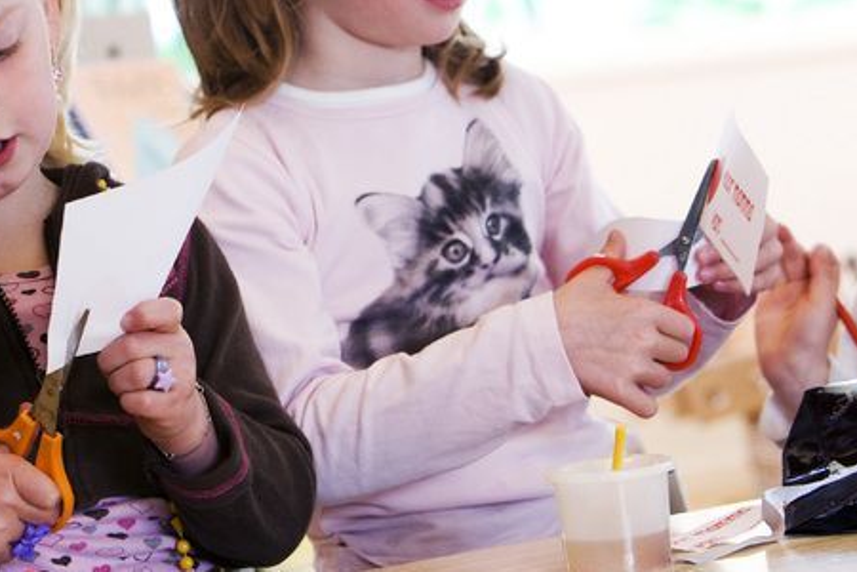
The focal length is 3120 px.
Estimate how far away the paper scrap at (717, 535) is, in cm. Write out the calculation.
Opposite edges: (672, 551), (772, 528)
Physical size ≈ 5.0 cm
Apparent size = √((772 − 672)² + (551 − 528)²) = 103 px
Depth = focal length × physical size ÷ apparent size = 3120 × 5.0 ÷ 103 = 151.5 cm
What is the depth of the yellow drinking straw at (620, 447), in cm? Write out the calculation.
Opposite edges: (621, 424), (617, 470)
Physical size ≈ 2.2 cm
Apparent size = √((621 − 617)² + (470 − 424)²) = 46 px
Depth = focal length × physical size ÷ apparent size = 3120 × 2.2 ÷ 46 = 149.2 cm
